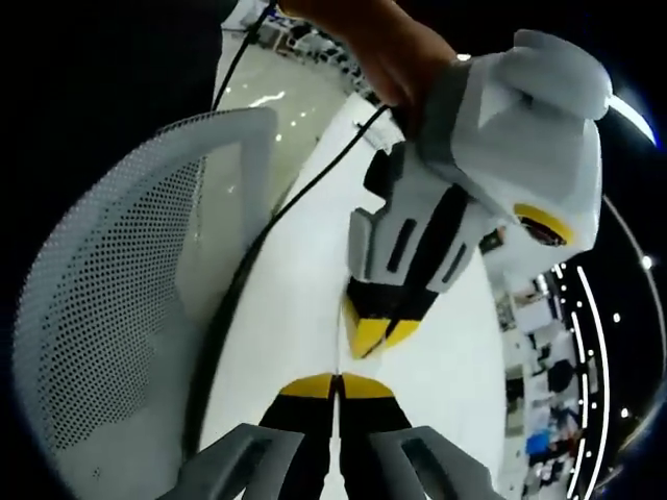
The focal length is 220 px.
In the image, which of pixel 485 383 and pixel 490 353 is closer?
pixel 485 383

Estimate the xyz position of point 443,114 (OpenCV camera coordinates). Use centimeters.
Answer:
(3.8, -5.2, 5.5)

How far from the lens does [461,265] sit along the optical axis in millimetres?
118

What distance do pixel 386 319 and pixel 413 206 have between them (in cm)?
7.1

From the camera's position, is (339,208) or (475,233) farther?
(339,208)

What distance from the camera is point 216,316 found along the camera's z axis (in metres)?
0.213

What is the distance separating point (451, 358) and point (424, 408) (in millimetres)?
183

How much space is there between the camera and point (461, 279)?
0.726 m

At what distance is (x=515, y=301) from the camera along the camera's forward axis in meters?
1.852

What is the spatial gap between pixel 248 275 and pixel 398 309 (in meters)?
0.184

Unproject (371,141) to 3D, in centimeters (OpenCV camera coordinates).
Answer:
(14.0, -45.8, 70.7)

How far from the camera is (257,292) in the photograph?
0.248m

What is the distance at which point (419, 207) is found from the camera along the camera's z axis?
88 millimetres

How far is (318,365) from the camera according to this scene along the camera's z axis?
25.6 cm

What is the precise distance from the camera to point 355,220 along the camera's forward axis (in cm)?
10.0

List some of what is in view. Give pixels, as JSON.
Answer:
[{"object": "black cable", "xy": [250, 260]}]

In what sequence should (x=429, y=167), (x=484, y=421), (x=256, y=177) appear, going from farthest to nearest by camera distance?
(x=484, y=421) → (x=256, y=177) → (x=429, y=167)

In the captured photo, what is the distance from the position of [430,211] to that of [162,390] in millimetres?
245
